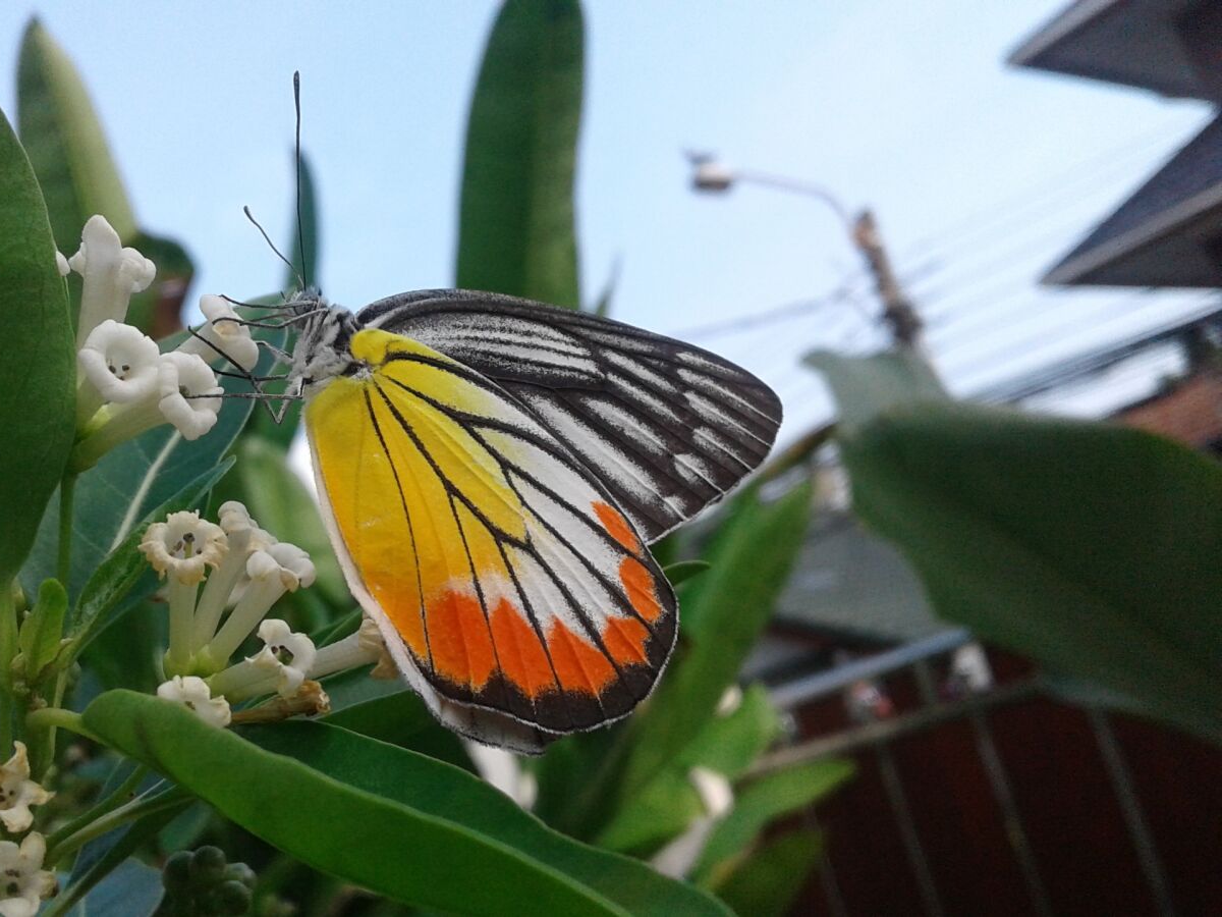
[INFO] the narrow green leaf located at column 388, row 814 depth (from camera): 10.7 cm.
